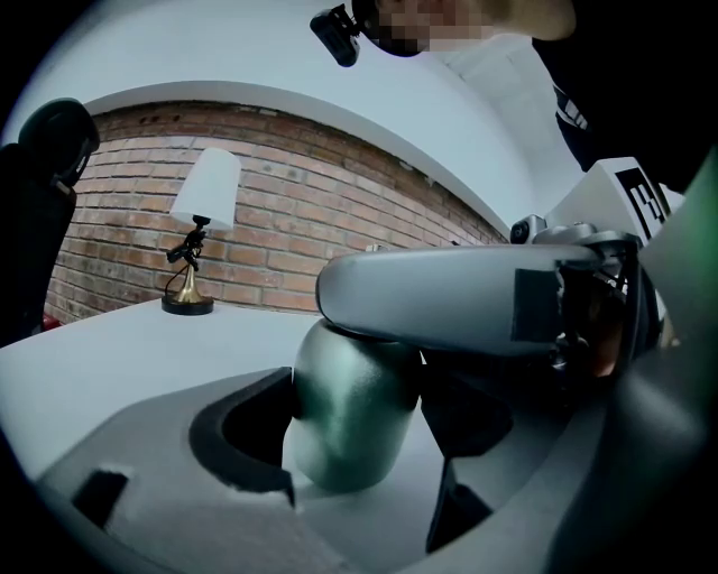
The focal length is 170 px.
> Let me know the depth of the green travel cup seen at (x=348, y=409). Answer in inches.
2.9 inches
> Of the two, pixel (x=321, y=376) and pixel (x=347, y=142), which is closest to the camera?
pixel (x=321, y=376)
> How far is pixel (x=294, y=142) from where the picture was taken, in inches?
18.1 inches
